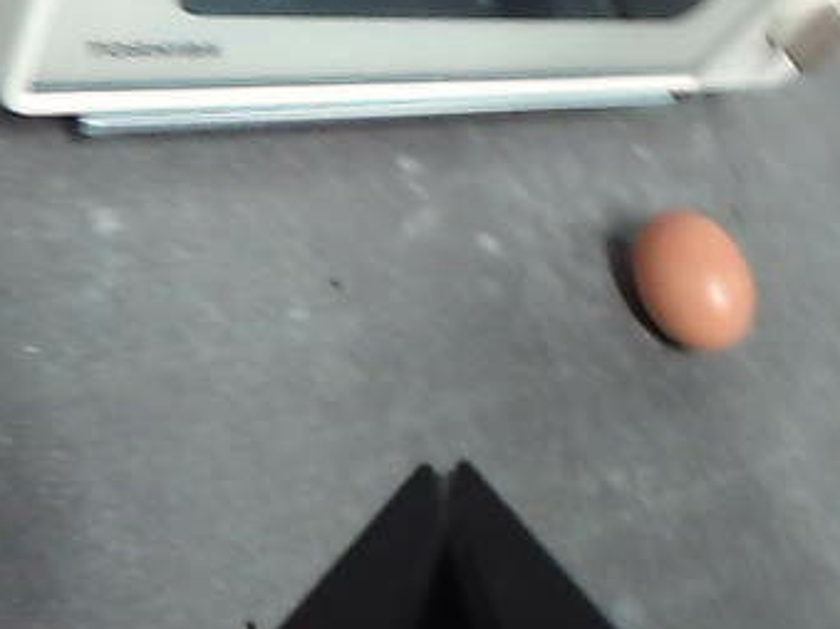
the egg grip opening (millimetres) = 48
distance from camera to the egg (millimetres) = 441
